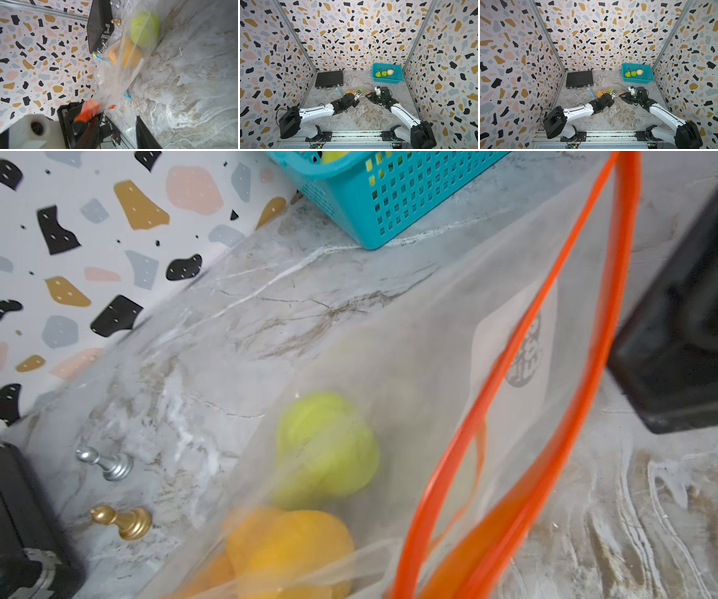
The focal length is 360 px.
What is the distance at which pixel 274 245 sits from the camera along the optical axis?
0.474m

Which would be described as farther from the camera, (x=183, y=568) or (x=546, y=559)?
(x=183, y=568)

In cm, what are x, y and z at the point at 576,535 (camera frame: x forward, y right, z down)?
(19.6, 13.4, 9.3)

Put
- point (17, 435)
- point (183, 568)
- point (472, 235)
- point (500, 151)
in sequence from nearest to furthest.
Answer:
1. point (183, 568)
2. point (472, 235)
3. point (500, 151)
4. point (17, 435)

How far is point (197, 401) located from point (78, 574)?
15.4 cm

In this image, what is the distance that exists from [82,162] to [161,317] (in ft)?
0.495

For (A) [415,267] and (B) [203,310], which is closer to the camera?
(A) [415,267]

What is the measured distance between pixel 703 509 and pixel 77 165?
602 mm

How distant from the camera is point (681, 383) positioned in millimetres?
57

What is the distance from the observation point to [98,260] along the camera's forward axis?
1.517 ft

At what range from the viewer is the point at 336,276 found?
402 mm

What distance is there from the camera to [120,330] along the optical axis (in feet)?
1.645

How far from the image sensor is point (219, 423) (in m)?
0.344

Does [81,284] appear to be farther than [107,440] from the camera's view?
Yes

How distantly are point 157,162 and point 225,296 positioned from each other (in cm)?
15.3

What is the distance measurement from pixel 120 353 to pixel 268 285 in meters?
0.186

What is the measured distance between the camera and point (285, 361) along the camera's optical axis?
35.9 centimetres

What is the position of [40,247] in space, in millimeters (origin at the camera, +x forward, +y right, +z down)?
(431, -323, -120)

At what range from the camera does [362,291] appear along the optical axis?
376 mm

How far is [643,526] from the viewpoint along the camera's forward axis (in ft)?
0.607

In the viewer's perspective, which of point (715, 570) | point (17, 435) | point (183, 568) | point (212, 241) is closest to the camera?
point (715, 570)

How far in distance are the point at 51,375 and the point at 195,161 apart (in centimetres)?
28.8

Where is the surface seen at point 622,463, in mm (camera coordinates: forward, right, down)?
(207, 172, 54)
